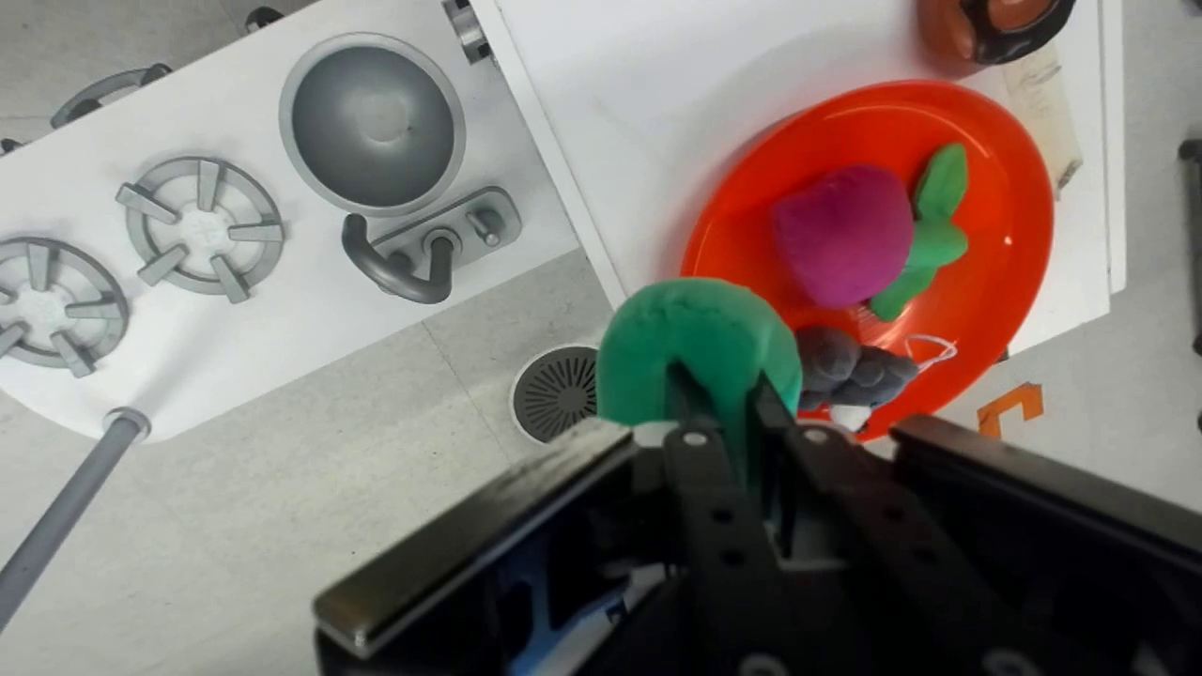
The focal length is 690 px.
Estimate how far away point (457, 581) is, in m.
0.090
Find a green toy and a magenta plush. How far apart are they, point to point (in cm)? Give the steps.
Green toy: at (941, 242), depth ≈ 31.5 cm
Magenta plush: at (840, 222), depth ≈ 28.0 cm
Offset across the image ≈ 5.8 cm
Depth offset = 31.5 − 28.0 = 3.5 cm
Total distance = √(offset across the image² + depth offset²) = √(5.8² + 3.5²) = 6.8 cm
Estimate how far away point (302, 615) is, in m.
1.498
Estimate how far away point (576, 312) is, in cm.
123.4
